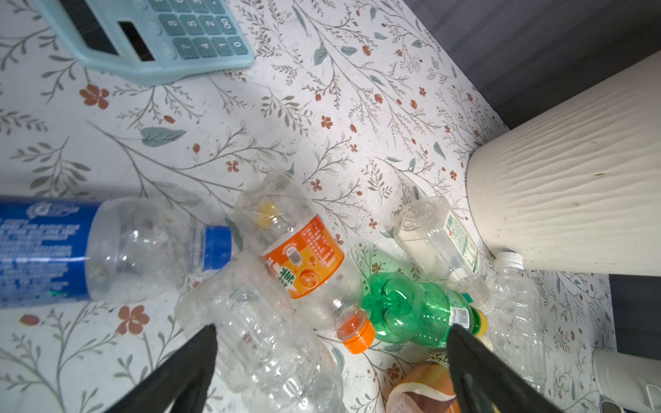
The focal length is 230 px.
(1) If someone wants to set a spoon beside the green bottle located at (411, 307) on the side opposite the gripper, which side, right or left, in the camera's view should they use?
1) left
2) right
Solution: 2)
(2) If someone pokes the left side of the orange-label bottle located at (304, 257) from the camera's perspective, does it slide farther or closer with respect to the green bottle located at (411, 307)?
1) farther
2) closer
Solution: 2)
